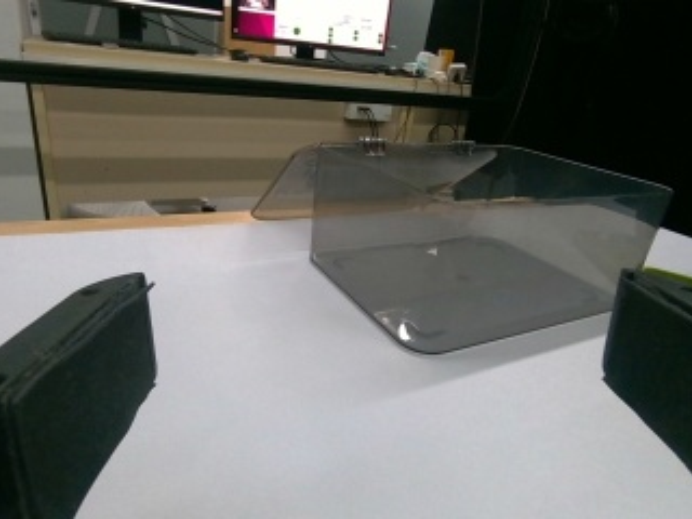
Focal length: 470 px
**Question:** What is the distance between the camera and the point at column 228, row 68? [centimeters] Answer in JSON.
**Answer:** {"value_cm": 137.0}

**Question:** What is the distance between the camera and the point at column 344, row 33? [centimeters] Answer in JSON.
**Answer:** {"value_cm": 182.1}

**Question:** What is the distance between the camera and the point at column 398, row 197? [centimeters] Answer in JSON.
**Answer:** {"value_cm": 27.2}

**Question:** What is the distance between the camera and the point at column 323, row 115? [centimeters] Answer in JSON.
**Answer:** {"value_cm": 157.8}

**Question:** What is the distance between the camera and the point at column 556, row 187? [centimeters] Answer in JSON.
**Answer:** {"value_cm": 43.4}

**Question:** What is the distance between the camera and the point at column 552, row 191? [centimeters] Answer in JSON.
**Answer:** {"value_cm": 43.7}

